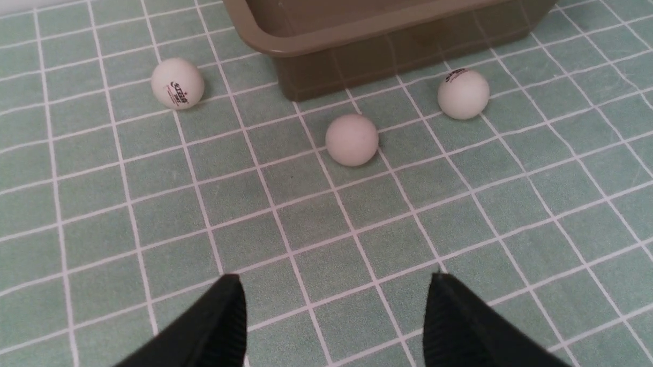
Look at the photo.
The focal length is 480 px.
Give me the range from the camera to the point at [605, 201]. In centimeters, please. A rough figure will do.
I'd estimate 37 centimeters.
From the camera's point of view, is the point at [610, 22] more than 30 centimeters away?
yep
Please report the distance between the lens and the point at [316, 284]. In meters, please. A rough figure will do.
Looks like 0.32 meters.
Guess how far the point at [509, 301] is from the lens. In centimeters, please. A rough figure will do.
That's 32 centimeters.
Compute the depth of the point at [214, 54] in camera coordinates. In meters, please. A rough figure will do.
Depth: 0.44 meters.
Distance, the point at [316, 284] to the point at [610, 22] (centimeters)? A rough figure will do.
About 39 centimeters apart.
